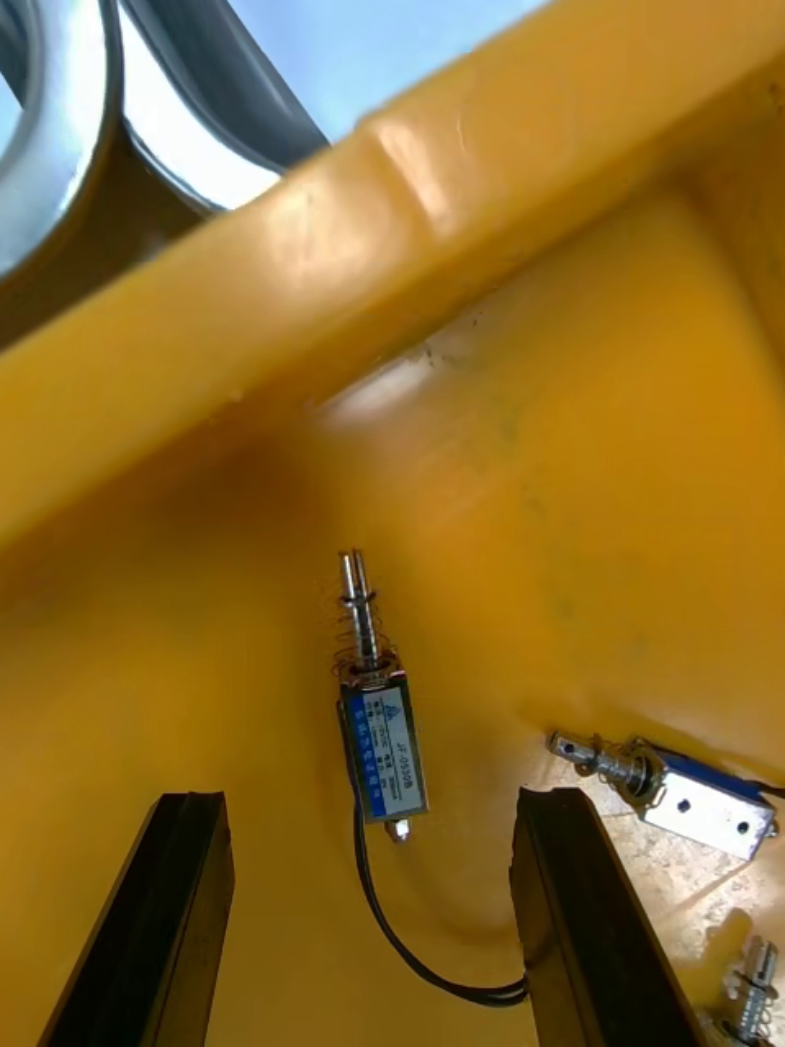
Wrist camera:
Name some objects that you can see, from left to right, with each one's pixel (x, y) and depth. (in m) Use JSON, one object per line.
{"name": "small metal solenoid", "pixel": [373, 705], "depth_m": 0.127}
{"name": "small metal solenoid", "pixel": [689, 797], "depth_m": 0.135}

